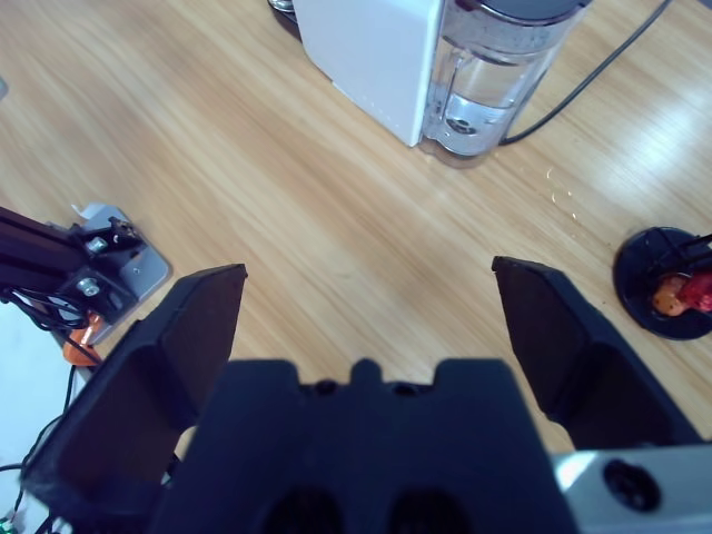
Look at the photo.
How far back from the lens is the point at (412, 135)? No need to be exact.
34 cm
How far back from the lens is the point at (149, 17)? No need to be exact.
42 cm
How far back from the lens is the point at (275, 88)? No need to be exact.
38 cm
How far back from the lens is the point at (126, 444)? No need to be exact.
7 cm
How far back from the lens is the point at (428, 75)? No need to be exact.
26 cm
